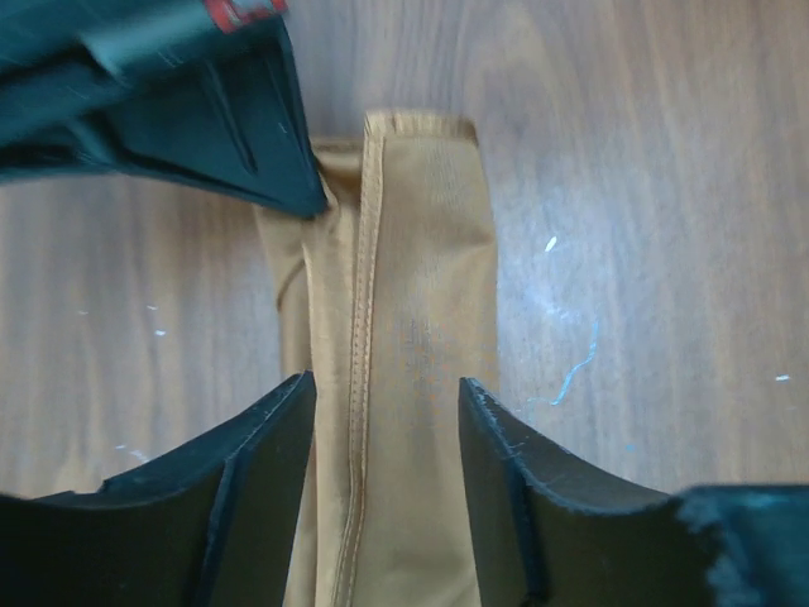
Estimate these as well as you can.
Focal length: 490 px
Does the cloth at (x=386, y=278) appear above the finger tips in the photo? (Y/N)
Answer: Y.
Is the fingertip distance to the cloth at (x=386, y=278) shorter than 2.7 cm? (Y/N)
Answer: N.
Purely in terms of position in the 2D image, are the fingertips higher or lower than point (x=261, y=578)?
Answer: Higher.
